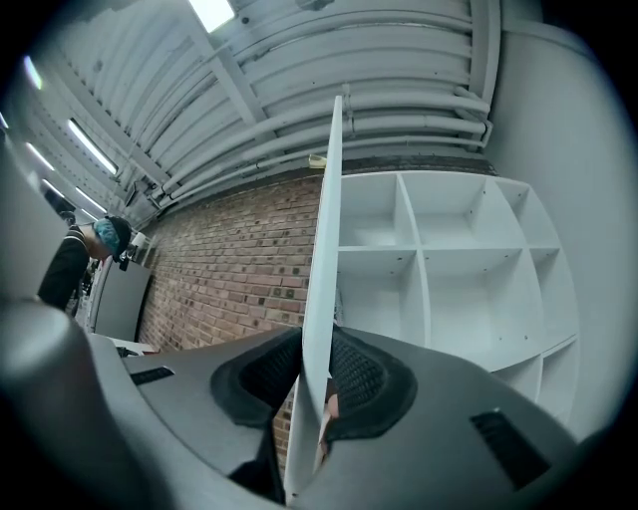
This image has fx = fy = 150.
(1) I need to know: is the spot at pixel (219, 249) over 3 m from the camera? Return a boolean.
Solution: false
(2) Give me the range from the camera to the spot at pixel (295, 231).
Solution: Relative to the camera, the spot at pixel (295, 231) sits at a depth of 0.888 m.
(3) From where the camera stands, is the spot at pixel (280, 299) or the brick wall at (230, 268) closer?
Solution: In the depth comparison of the spot at pixel (280, 299) and the brick wall at (230, 268), the closer one is the spot at pixel (280, 299).
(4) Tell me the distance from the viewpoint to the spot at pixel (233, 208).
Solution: The depth of the spot at pixel (233, 208) is 1.227 m.
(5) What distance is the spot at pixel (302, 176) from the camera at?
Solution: From the lens, the spot at pixel (302, 176) is about 1.132 m away.
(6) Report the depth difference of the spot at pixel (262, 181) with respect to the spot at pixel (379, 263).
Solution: The depth of the spot at pixel (262, 181) exceeds that of the spot at pixel (379, 263) by 0.868 m.
